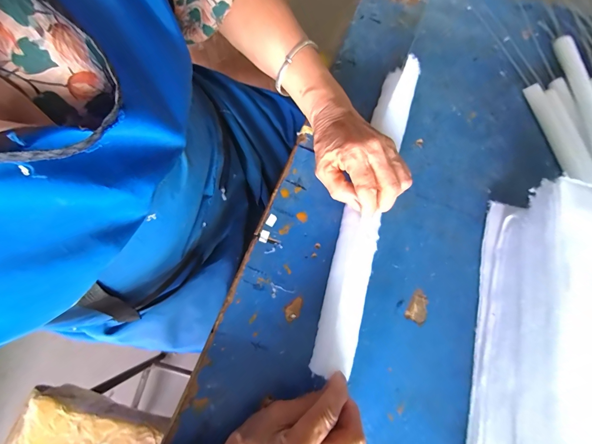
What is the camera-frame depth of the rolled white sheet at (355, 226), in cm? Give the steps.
Edge pixels: (398, 68), (326, 380)
Physical span parallel to the image plane ≈ 32.8 cm
Span in the image = √((398 - 326)² + (380 - 68)²) = 320 px
Focal length ≈ 280 px
Depth = focal length · physical span / span in the image = 280 · 32.8 / 320 = 28.7 cm
